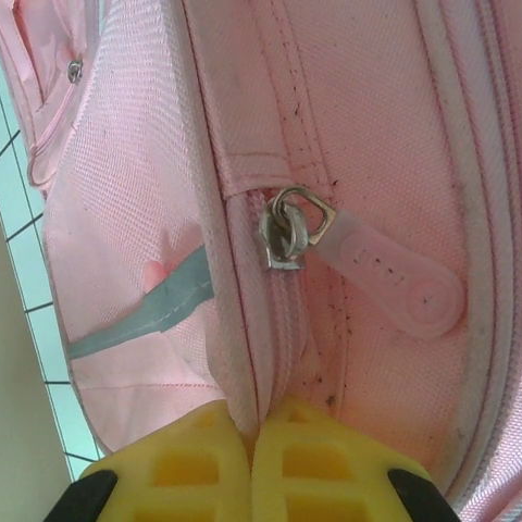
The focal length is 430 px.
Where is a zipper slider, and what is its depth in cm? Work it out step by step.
Position in the image: (420, 294)
Edges: (261, 215), (460, 315)
Apparent size = √((460 − 261)² + (315 − 215)²) = 223 px
Actual size ≈ 4.6 cm
Depth = focal length × actual size / apparent size = 430 × 4.6 / 223 = 8.9 cm
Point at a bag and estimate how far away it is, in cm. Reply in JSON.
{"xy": [425, 318], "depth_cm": 9.0}
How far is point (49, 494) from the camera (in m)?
0.628
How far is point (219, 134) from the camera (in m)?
0.082
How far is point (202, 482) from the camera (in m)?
0.068
